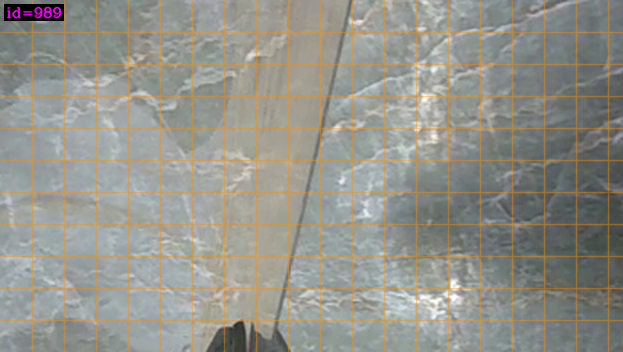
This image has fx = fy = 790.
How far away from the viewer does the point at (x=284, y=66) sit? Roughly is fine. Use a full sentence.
From the lens, the point at (x=284, y=66) is about 0.17 m away.

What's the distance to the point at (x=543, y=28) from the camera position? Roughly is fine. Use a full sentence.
The z-distance from the camera to the point at (x=543, y=28) is 0.14 m.

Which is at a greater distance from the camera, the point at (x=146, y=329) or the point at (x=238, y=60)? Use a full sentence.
Of the two, the point at (x=146, y=329) and the point at (x=238, y=60), the farther is the point at (x=146, y=329).

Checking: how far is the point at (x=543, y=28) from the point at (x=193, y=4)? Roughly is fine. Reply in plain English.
Straight-line distance, the point at (x=543, y=28) to the point at (x=193, y=4): 0.08 m.

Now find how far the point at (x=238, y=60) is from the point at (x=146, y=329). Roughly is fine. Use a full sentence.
A string stretched from the point at (x=146, y=329) to the point at (x=238, y=60) would measure 0.09 m.

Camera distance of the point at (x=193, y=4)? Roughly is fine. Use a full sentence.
Along the camera's viewing axis, the point at (x=193, y=4) is 0.17 m out.

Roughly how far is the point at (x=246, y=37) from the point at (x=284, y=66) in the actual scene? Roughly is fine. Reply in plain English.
Straight-line distance, the point at (x=246, y=37) to the point at (x=284, y=66): 0.01 m.

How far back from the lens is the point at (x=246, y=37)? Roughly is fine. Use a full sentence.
Looking through the camera, the point at (x=246, y=37) is about 0.17 m away.

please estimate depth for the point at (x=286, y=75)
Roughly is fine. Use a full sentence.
The distance from the camera to the point at (x=286, y=75) is 0.17 m.

